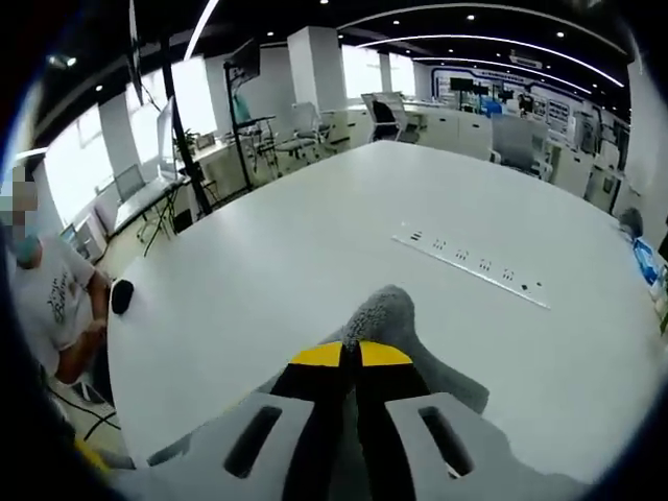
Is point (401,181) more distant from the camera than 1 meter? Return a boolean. false
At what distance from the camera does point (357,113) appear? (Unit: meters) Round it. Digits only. 3.02
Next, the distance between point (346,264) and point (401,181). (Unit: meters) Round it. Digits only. 0.33
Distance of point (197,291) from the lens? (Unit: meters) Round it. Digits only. 0.31
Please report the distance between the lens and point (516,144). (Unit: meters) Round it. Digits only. 1.41
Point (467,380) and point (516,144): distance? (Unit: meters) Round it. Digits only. 2.19
